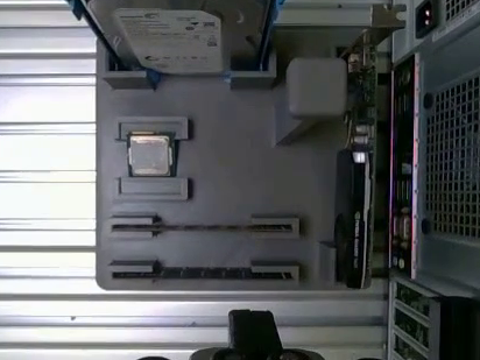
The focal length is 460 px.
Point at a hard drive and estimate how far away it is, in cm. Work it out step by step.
Location: (169, 11)
Edge pixels: (70, 3), (278, 8)
Apparent size = √((278 − 70)² + (8 − 3)²) = 208 px
Real size ≈ 10.9 cm
Depth = focal length × real size ÷ apparent size = 460 × 10.9 ÷ 208 = 24.1 cm
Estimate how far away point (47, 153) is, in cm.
37.3
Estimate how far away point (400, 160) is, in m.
0.340
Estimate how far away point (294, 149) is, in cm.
36.4
